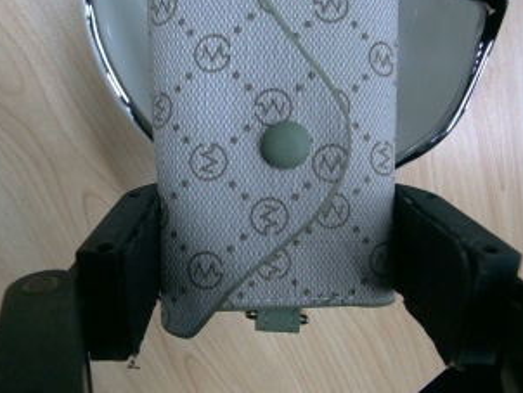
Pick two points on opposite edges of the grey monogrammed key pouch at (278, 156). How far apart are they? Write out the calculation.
Actual size ≈ 5.3 cm
Endpoints: (158, 156), (392, 156)
Apparent size = 392 − 158 = 234 px
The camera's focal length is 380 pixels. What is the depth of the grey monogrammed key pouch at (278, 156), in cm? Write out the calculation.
Depth = focal length × actual size ÷ apparent size = 380 × 5.3 ÷ 234 = 8.6 cm
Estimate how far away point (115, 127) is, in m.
0.183
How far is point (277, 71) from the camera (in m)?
0.082
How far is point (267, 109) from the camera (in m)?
0.082
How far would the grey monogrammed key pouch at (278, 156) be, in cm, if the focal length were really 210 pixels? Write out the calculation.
Depth = focal length × actual size ÷ apparent size = 210 × 5.3 ÷ 234 = 4.8 cm
